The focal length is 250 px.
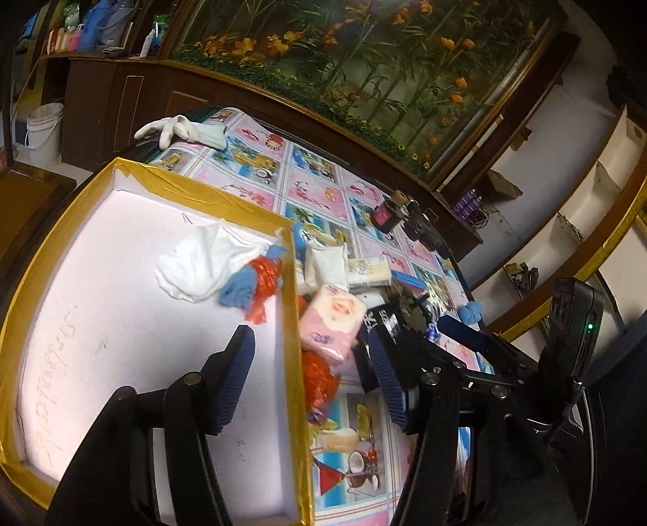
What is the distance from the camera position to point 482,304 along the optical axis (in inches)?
51.93

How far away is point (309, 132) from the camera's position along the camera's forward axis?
1.144 meters

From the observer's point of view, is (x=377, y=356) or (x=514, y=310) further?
(x=514, y=310)

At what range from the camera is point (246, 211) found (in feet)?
0.896

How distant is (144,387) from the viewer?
13.5 centimetres

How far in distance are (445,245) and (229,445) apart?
685 millimetres

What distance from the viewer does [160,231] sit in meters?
0.222

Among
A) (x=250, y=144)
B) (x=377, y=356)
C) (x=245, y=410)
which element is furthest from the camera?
(x=250, y=144)

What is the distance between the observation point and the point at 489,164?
48.98 inches

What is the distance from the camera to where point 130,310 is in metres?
0.162

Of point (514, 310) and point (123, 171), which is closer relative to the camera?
point (123, 171)

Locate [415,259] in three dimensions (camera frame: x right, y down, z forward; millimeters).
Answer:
(232, -15, 525)

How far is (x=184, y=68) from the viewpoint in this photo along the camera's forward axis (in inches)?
31.98

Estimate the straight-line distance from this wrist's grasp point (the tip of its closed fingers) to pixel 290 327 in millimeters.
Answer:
84

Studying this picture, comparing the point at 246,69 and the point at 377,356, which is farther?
the point at 246,69

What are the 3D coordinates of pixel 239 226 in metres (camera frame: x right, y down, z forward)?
(-0.084, -0.046, 0.281)

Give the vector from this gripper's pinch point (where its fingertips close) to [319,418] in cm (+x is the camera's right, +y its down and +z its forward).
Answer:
(0.7, 8.8, 4.3)

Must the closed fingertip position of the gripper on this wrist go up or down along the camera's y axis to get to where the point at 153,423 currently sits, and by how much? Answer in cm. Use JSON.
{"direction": "down", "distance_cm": 1.8}

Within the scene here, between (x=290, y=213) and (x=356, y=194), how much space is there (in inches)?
10.10

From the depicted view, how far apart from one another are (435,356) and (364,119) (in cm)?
138.7

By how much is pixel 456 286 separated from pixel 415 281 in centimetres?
28.4

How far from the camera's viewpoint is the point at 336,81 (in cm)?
103.2

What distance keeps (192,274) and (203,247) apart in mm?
30

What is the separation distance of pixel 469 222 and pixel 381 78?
3.730ft

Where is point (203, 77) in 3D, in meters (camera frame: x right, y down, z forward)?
(-0.526, -0.921, 0.875)

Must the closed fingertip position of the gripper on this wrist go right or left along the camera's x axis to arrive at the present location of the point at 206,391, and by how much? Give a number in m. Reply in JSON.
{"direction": "left", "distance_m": 0.034}

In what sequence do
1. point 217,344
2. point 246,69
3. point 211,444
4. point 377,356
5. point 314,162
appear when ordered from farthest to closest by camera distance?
point 246,69
point 314,162
point 217,344
point 211,444
point 377,356
